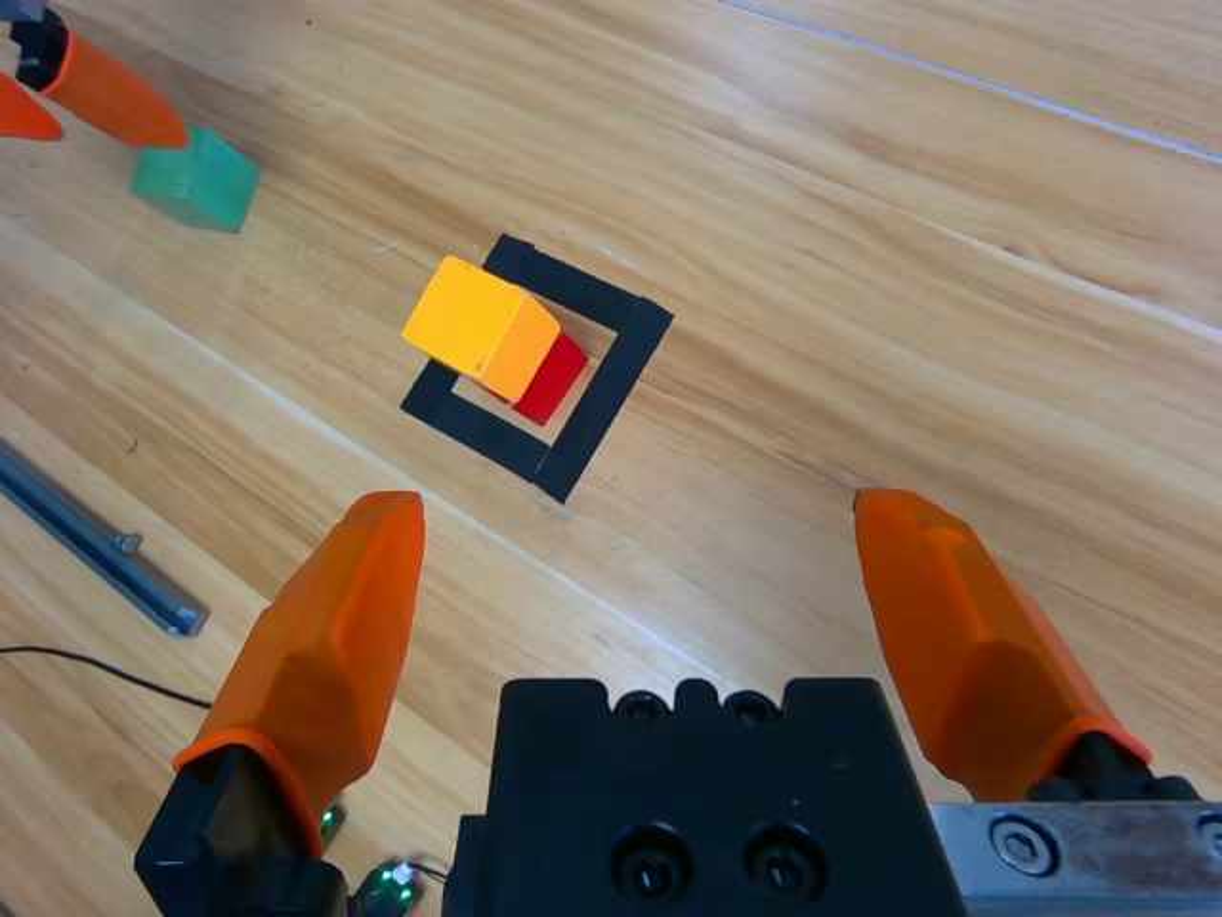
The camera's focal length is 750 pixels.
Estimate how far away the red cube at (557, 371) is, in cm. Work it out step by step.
Actual span ≈ 3.9 cm
Edges: (529, 417), (576, 343)
Apparent span = √((576 - 529)² + (417 - 343)²) = 88 px
Depth = focal length · actual span / apparent span = 750 · 3.9 / 88 = 33.2 cm
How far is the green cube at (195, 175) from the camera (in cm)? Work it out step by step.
Actual span ≈ 5.3 cm
Edges: (180, 220), (212, 130)
Apparent span = √((212 - 180)² + (220 - 130)²) = 96 px
Depth = focal length · actual span / apparent span = 750 · 5.3 / 96 = 41.4 cm
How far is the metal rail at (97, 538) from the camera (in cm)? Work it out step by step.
Actual span ≈ 2.4 cm
Edges: (81, 558), (111, 523)
Apparent span = √((111 - 81)² + (558 - 523)²) = 46 px
Depth = focal length · actual span / apparent span = 750 · 2.4 / 46 = 39.1 cm
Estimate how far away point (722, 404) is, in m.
0.336
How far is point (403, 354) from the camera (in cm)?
38.2
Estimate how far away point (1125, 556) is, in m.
0.286
